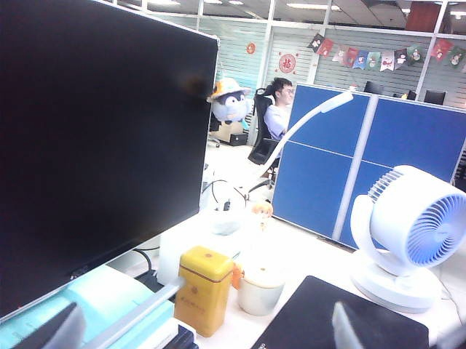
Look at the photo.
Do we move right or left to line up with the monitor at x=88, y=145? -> Left
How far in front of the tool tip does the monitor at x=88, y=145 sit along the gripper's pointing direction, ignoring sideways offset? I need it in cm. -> 27.5 centimetres
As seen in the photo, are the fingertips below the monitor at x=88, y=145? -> Yes
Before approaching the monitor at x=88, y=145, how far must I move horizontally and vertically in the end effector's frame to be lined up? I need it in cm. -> Left 16.2 centimetres, then down 7.2 centimetres
